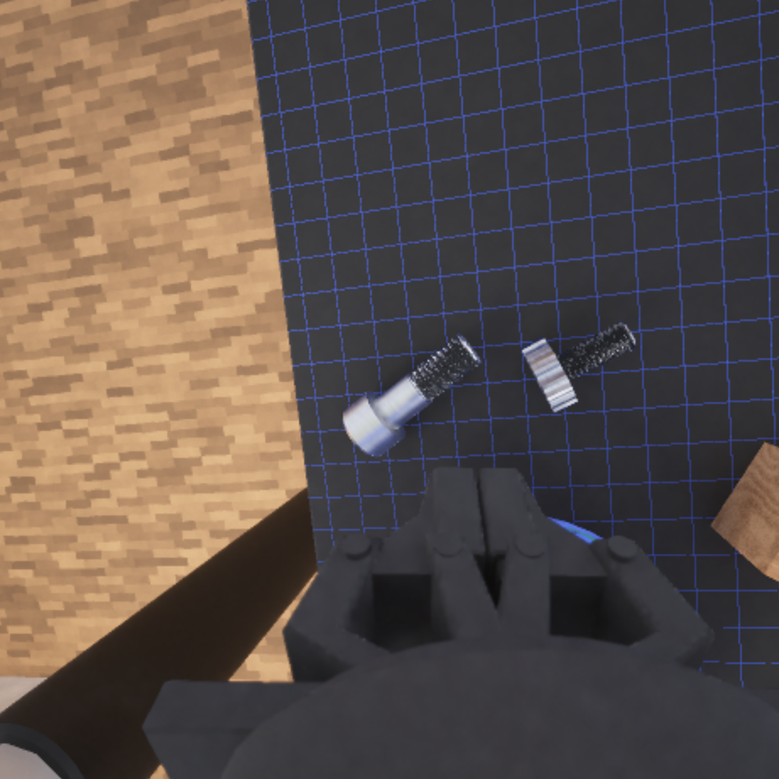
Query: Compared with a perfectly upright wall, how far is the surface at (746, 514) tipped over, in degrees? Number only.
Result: 0
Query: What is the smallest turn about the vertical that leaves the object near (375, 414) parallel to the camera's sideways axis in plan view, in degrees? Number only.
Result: 39
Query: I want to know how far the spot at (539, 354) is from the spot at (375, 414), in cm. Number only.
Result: 6.8
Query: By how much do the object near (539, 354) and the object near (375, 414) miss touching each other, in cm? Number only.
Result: 1.6
